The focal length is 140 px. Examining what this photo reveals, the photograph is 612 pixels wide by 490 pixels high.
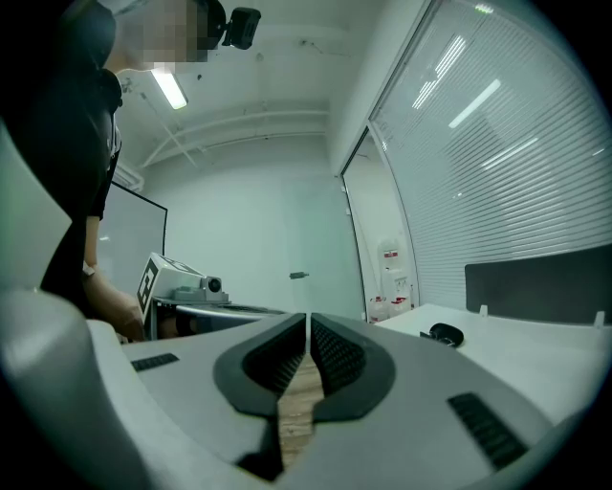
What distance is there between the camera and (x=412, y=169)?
0.671 meters

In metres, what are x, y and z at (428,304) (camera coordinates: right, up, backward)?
(0.686, -0.337, -0.628)

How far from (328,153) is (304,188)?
2.372ft

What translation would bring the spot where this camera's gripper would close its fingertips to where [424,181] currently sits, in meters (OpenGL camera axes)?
(0.642, 0.394, -0.506)

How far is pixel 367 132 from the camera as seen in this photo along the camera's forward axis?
101.9cm

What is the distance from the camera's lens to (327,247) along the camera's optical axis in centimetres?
156.4

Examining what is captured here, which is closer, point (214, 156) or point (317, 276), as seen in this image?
point (317, 276)

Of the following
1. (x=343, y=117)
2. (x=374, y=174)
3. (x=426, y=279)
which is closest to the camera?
(x=426, y=279)

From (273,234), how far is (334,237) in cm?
68.0

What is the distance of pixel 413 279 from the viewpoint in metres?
0.758

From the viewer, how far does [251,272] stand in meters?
1.484

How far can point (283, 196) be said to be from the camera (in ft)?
5.429

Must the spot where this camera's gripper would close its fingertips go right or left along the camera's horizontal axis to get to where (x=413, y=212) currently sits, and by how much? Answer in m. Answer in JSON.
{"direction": "right", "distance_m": 0.648}

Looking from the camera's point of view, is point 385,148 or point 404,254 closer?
point 385,148

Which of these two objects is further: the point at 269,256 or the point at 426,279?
the point at 269,256

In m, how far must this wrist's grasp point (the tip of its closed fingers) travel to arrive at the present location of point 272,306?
1.496

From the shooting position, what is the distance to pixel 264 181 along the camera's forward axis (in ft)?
5.567

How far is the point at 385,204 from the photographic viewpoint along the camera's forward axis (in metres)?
1.888

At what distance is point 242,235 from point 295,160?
121.7cm

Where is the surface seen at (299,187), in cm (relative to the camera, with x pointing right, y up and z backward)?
(-8.0, 70.0, -168.4)

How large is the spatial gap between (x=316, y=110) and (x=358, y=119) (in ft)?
3.261

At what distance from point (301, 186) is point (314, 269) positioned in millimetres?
1004

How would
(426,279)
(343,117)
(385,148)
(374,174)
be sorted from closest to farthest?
(426,279), (385,148), (343,117), (374,174)

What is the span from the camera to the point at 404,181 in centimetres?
75.6

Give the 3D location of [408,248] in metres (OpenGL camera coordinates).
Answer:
(0.643, -0.024, -0.794)

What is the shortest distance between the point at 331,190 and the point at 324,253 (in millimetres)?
774

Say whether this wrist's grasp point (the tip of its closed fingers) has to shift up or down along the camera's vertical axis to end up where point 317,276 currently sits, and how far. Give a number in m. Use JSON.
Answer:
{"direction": "down", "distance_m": 0.282}
